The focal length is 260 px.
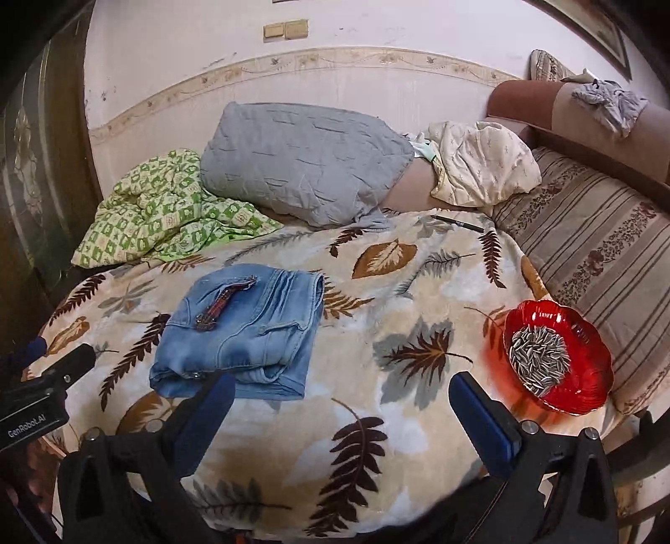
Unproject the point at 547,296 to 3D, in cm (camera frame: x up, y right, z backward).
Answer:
(-0.3, 36.9, -34.7)

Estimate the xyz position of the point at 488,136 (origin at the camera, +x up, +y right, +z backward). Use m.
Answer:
(0.462, 0.434, -0.552)

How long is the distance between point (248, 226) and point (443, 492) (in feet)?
2.198

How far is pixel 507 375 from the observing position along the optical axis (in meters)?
0.277

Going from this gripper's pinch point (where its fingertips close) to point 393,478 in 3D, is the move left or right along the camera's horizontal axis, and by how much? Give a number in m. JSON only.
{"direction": "right", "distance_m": 0.053}

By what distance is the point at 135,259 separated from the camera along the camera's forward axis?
534 mm

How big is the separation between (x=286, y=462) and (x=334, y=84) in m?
1.072

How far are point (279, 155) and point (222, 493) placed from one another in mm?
691

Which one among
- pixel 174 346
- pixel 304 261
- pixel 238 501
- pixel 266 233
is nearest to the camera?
pixel 238 501

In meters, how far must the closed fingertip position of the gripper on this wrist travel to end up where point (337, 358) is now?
0.198

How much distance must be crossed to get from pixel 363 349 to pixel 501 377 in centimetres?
19.2

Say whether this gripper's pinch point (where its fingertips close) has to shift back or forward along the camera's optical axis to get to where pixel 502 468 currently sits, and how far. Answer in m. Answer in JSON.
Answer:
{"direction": "back", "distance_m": 0.072}

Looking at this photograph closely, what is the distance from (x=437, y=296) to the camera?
415mm

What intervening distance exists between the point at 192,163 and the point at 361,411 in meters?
0.790

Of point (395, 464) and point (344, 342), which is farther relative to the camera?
point (344, 342)

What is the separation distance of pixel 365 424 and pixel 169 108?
1.262 meters

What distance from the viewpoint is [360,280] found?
461mm

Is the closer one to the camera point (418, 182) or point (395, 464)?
point (395, 464)

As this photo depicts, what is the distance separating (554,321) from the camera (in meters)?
0.307

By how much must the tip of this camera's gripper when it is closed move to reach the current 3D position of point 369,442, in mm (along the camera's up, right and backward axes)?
(-117, 31, -106)

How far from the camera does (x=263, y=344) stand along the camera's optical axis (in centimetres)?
24.7

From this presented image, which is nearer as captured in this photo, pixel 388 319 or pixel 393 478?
pixel 393 478

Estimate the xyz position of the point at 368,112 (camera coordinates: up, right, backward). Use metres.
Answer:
(0.687, 0.109, -0.789)

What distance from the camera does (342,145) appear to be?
582mm

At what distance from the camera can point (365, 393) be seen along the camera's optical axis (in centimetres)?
28.0

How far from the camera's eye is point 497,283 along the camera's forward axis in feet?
1.406

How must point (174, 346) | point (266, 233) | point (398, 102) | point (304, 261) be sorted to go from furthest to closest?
1. point (398, 102)
2. point (266, 233)
3. point (304, 261)
4. point (174, 346)
